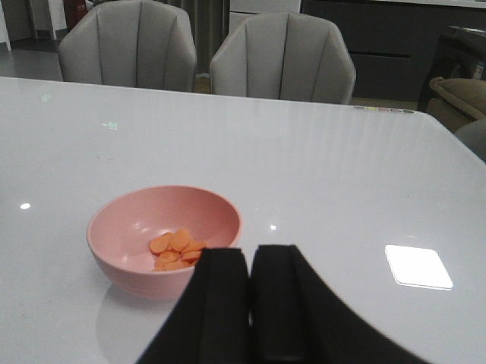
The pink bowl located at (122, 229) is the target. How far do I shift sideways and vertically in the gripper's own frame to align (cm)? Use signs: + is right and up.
[-12.0, -10.9]

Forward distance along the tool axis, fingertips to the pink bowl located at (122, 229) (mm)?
225

